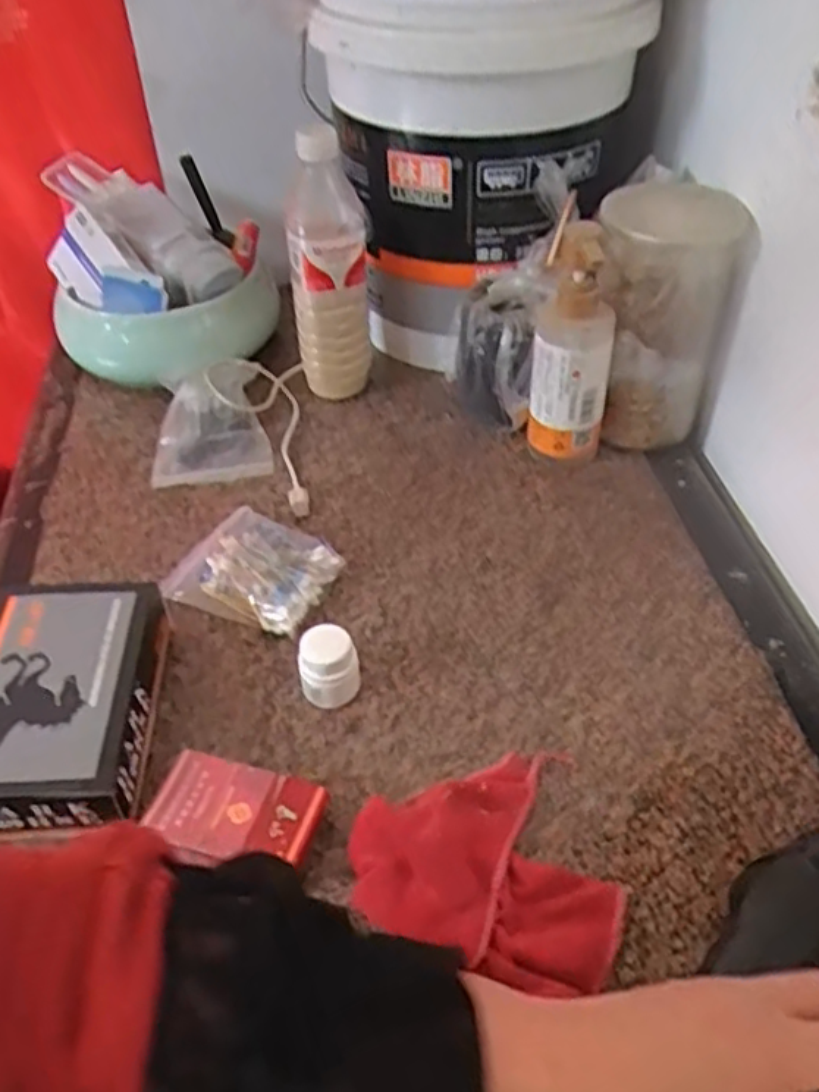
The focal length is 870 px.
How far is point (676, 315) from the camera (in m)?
0.67
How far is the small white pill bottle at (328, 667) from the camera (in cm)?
55.5
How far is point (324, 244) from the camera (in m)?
0.71
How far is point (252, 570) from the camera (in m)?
0.62
